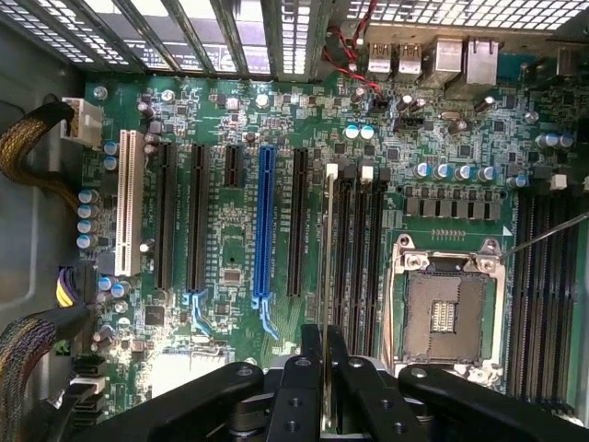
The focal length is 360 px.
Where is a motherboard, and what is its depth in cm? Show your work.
Location: (213, 179)
Edges: (79, 246), (520, 224)
Apparent span = √((520 - 79)² + (246 - 224)²) = 442 px
Real span ≈ 27.4 cm
Depth = focal length × real span / apparent span = 360 × 27.4 / 442 = 22.3 cm
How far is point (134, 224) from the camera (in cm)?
21.5
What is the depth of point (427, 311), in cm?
22.8
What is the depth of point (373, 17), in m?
0.182
